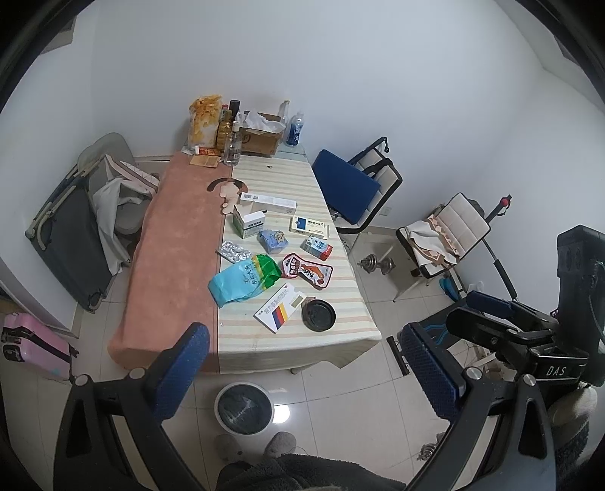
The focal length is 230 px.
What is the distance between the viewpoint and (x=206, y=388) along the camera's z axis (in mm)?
1021

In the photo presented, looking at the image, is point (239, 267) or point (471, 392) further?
point (239, 267)

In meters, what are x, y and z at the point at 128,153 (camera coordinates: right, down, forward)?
(-1.136, -0.667, 1.071)

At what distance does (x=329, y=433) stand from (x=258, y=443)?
1.311ft

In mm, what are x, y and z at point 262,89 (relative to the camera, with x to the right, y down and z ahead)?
(-228, -917, 1011)

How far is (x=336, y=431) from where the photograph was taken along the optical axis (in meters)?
1.037

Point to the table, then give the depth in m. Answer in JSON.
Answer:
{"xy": [181, 264], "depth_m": 0.634}

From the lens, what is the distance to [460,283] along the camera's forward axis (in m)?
1.952

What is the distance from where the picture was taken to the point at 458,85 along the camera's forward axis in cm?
98.0

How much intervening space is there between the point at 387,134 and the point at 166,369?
5.478 ft

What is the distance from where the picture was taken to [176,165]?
0.920 metres

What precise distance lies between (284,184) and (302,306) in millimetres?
606

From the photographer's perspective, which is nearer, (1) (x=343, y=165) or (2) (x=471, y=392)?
(2) (x=471, y=392)

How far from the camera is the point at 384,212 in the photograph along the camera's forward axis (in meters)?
2.043

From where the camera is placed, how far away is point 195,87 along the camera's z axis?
90.6 cm

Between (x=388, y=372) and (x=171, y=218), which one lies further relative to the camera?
(x=388, y=372)

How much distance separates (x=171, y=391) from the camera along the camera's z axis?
0.236 ft

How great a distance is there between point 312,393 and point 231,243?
0.971 meters
